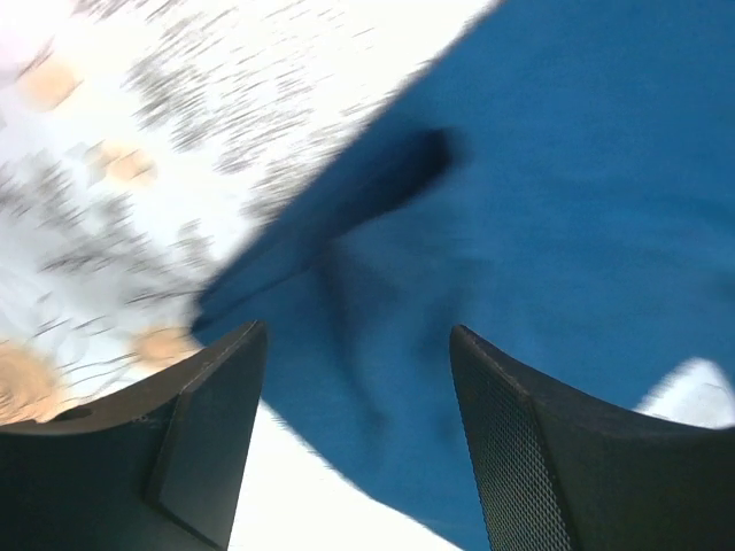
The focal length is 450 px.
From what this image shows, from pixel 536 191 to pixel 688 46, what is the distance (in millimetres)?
94

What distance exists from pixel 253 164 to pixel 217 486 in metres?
0.101

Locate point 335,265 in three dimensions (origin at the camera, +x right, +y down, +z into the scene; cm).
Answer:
(-0.9, -0.6, 17.8)

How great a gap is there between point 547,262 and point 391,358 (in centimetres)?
8.7

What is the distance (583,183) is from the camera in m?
0.205

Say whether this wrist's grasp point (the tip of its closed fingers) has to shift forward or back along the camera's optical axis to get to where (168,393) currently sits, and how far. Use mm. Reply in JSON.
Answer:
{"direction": "back", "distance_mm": 63}

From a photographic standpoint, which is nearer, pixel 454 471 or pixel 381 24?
pixel 381 24

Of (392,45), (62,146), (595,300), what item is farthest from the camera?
(595,300)

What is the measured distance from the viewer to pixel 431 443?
0.759 feet

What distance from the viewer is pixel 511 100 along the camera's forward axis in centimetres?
17.9

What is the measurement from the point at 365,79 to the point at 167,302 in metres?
0.106

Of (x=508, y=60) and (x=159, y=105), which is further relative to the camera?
(x=508, y=60)

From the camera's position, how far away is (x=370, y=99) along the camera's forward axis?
15.9 centimetres

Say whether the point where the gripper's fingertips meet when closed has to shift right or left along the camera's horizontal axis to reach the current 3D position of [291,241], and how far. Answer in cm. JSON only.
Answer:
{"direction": "left", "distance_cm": 2.4}

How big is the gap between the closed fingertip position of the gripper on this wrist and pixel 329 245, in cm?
4.1

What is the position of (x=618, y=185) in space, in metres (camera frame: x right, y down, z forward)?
(0.124, -0.045, 0.212)

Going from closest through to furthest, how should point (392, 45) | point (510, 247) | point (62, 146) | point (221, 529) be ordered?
point (221, 529), point (62, 146), point (392, 45), point (510, 247)

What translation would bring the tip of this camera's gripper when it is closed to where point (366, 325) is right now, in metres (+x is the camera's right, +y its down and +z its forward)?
(0.005, 0.001, 0.042)

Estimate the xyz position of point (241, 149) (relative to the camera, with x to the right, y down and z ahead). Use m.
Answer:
(-0.039, -0.044, 0.151)

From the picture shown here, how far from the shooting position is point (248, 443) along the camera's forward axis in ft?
0.429

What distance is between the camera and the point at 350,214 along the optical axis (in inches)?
6.81

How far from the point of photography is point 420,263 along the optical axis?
18.6cm

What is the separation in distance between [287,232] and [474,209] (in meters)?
0.078

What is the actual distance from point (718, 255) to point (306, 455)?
10.04 inches

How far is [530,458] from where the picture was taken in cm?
7.9

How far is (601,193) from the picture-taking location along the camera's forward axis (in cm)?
21.1

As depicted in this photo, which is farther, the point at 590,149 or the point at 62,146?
the point at 590,149
